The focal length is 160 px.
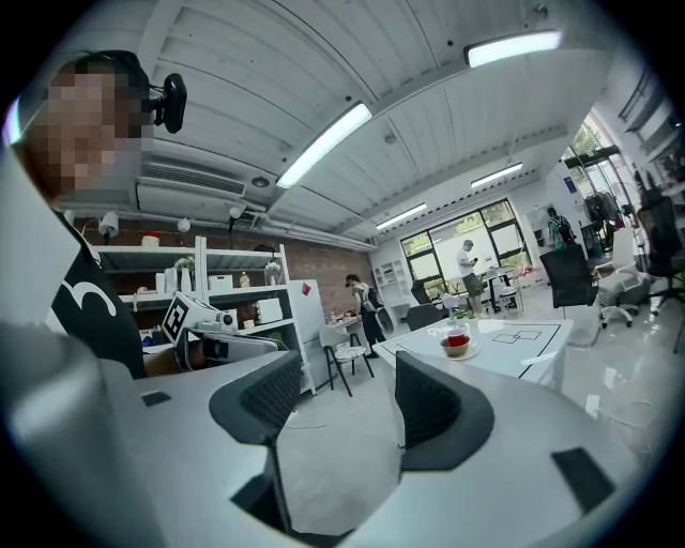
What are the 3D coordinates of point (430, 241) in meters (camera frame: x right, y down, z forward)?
(2.600, -0.980, 4.416)

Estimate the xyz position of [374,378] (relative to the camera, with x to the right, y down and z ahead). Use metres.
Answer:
(0.399, 1.348, 1.866)

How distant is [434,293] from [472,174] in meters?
3.206

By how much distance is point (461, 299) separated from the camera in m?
3.174

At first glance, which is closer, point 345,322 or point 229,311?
point 229,311

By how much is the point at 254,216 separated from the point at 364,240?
371.1 cm

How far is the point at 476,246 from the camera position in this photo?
146.49 inches

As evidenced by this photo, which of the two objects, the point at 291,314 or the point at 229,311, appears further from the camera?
the point at 291,314

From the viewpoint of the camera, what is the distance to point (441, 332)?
0.804 metres

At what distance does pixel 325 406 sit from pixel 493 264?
4871mm

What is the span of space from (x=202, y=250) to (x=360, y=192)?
8.570 ft

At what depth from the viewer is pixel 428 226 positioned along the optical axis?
174.56 inches

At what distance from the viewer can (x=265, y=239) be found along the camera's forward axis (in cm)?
267.7

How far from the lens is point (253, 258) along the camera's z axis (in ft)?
6.015

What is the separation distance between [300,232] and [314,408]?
8.995 ft

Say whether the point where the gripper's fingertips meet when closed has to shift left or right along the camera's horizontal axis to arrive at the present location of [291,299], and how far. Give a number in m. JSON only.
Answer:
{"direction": "left", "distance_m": 0.635}

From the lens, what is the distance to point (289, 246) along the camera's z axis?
9.999 ft

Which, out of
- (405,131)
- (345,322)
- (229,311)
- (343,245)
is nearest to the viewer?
(229,311)

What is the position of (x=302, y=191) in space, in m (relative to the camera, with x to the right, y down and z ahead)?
(-0.647, -1.321, 2.359)

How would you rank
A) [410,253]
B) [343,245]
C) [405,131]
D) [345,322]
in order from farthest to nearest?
[410,253] → [343,245] → [345,322] → [405,131]

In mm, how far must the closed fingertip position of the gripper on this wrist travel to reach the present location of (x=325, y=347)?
1901

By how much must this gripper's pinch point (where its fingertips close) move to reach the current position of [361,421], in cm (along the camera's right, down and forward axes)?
(16.5, 123.9, 102.2)

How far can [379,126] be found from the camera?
1.515 meters

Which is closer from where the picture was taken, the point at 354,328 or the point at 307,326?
the point at 307,326

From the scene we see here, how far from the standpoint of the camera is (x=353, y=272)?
4483 mm

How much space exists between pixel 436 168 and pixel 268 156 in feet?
9.082

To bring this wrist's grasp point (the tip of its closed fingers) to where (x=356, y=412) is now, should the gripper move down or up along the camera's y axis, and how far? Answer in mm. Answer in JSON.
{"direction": "down", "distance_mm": 1266}
